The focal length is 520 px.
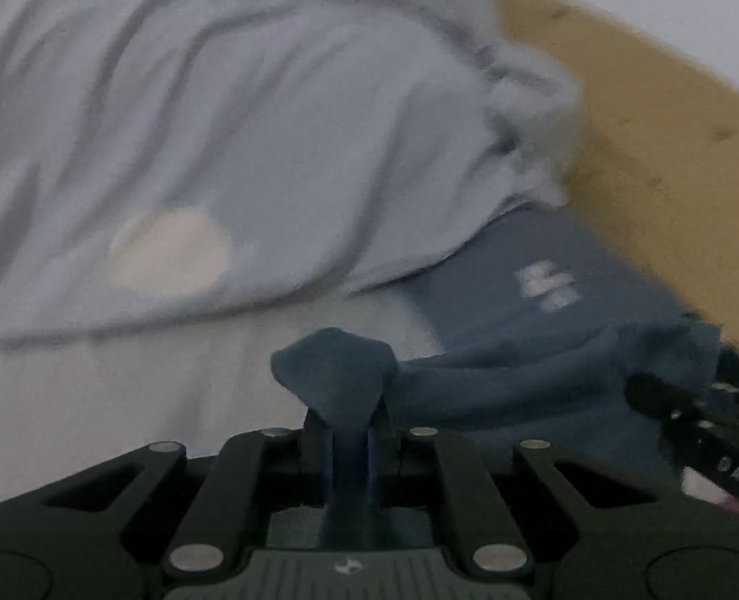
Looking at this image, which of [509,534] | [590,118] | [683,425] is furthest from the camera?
[590,118]

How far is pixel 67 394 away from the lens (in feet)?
0.894

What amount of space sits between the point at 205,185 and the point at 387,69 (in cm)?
23.1

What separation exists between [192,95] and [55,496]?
436 millimetres

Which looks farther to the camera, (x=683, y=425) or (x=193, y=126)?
(x=193, y=126)

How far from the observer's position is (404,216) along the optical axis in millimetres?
510

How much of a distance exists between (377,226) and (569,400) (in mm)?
320

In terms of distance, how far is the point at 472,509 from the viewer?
0.072 m

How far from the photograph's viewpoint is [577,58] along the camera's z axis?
0.702 metres

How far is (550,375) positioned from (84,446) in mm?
246

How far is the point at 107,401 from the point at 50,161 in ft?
0.734

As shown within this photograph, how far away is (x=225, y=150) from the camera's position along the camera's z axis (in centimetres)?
44.1

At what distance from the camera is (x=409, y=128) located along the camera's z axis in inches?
19.81

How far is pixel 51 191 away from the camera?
360 mm

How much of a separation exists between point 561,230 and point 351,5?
0.390 m

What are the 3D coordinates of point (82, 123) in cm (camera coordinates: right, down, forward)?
(-24.9, -15.2, 38.0)

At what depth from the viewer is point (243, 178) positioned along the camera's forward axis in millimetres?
442

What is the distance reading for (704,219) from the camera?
0.580 metres

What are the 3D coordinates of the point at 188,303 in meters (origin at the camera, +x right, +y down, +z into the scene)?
(-0.134, 0.003, 0.367)

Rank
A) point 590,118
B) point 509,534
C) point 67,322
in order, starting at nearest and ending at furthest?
1. point 509,534
2. point 67,322
3. point 590,118

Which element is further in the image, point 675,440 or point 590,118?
point 590,118

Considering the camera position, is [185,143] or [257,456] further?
[185,143]

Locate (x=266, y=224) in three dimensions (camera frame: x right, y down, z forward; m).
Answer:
(-0.089, -0.065, 0.439)
